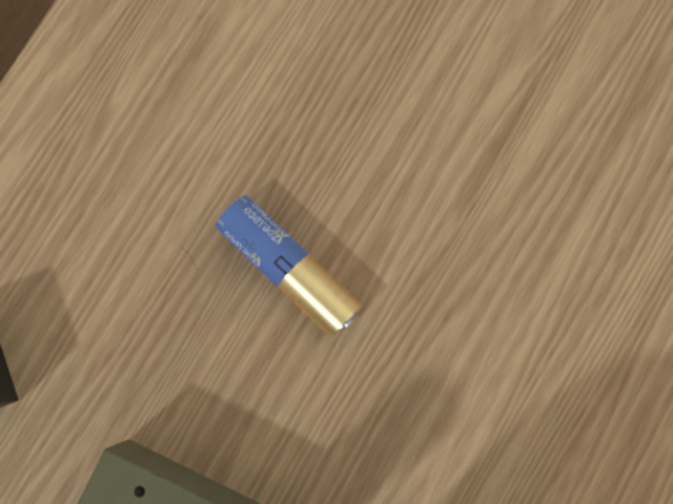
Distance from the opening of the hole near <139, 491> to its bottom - 7 mm
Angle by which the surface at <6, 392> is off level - 90°
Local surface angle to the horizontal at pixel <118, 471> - 0°
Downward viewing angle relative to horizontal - 82°
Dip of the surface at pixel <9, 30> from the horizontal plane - 90°
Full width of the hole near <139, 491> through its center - 4 mm
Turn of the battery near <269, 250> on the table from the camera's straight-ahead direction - 46°
